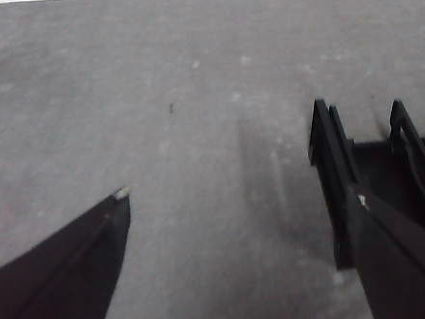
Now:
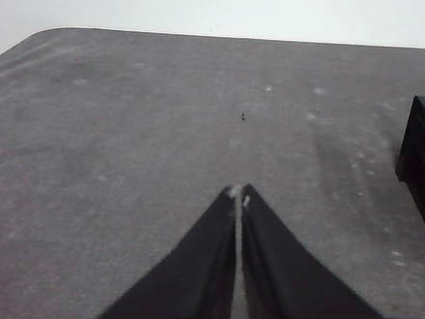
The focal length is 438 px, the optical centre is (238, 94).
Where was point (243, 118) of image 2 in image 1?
[171, 111]
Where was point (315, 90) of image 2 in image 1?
[241, 59]
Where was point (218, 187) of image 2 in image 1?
[149, 205]
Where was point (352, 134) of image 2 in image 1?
[273, 114]
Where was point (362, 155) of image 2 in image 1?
[280, 140]
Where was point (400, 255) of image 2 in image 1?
[304, 253]
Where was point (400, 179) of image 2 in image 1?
[311, 164]
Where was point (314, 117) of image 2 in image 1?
[238, 98]
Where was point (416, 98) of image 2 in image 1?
[316, 101]
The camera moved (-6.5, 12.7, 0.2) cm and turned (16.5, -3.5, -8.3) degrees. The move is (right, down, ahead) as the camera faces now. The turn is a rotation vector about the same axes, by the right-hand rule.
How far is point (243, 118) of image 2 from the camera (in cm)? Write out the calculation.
Same point in image 1: (171, 111)
Lens distortion: small
Corrected for the turn = (171, 111) rotated by (-16.5, 3.5, 8.3) degrees = (184, 233)
Disparity in y = 233 − 118 = 115 px
Pixels from centre = 233 − 94 = 139 px
Depth = (focal length × move down − pixels from centre × move ahead) / disparity = (438 × 12.7 − 139 × 0.2) / 115 = (5562.6 − 27.8) / 115 = 5534.8 / 115 = 48.1 cm
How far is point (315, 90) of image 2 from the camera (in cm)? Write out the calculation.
Same point in image 1: (241, 59)
Lens distortion: small
Corrected for the turn = (241, 59) rotated by (-16.5, 3.5, 8.3) degrees = (264, 189)
Disparity in y = 189 − 90 = 99 px
Pixels from centre = 189 − 94 = 95 px
Depth = (focal length × move down − pixels from centre × move ahead) / disparity = (438 × 12.7 − 95 × 0.2) / 99 = (5562.6 − 19) / 99 = 5543.6 / 99 = 56.0 cm
